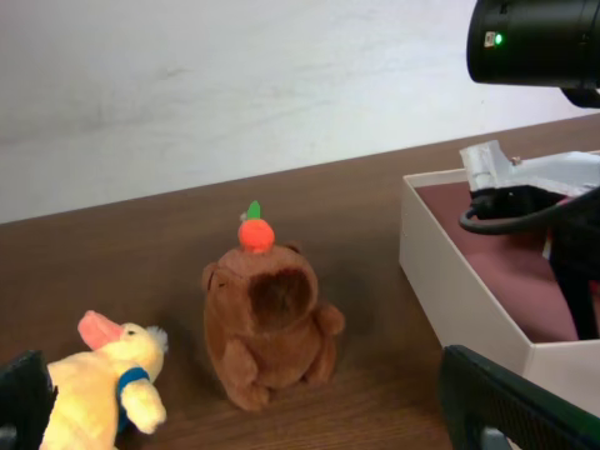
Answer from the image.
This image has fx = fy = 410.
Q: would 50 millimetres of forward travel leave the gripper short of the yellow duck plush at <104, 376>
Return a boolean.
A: true
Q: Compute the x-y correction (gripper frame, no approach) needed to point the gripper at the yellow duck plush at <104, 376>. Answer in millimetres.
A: 93 millimetres to the left and 130 millimetres down
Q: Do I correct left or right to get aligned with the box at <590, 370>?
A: right
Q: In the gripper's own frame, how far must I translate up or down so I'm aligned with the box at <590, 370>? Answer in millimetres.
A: 64 millimetres down
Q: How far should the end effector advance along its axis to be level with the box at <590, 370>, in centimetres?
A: 6.2 centimetres
